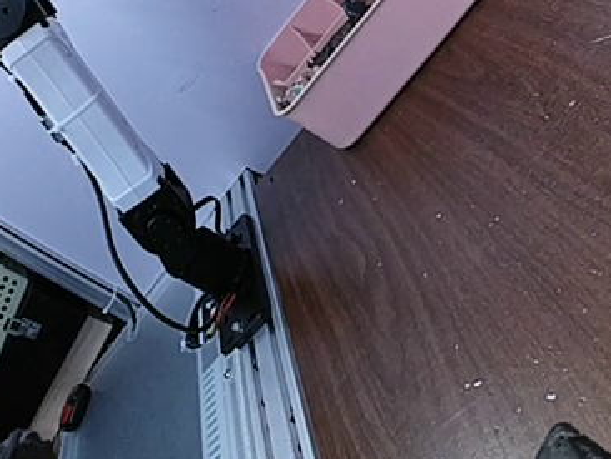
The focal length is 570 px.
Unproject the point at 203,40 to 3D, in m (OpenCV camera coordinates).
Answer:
(-0.131, -0.243, 0.694)

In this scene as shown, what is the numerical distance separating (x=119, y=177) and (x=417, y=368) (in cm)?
32.5

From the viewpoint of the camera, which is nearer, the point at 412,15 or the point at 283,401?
the point at 283,401

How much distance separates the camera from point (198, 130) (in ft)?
2.479

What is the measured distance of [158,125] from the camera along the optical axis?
2.429 feet

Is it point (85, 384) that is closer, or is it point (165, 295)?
point (165, 295)

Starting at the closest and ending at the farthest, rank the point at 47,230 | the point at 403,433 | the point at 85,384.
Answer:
1. the point at 403,433
2. the point at 47,230
3. the point at 85,384

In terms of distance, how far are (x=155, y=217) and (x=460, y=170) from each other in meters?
0.285

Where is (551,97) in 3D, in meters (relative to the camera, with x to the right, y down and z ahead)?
(0.174, -0.089, 0.364)

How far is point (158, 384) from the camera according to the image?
2.123 ft

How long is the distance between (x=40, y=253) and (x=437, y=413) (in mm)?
679

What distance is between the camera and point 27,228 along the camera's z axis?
782 millimetres

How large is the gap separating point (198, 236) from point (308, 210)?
0.115 m

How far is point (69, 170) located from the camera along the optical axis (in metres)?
0.750

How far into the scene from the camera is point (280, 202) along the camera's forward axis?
0.646 metres

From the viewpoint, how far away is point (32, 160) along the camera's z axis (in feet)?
2.396

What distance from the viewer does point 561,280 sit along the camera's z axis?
29.1 cm

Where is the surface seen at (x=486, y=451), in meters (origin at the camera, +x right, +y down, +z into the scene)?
(0.095, 0.119, 0.274)

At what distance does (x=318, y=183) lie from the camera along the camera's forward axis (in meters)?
0.592

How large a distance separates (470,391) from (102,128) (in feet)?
1.259

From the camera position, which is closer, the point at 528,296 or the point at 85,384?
the point at 528,296

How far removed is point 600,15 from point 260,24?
0.456 m

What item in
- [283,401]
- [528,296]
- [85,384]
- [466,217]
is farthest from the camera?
[85,384]
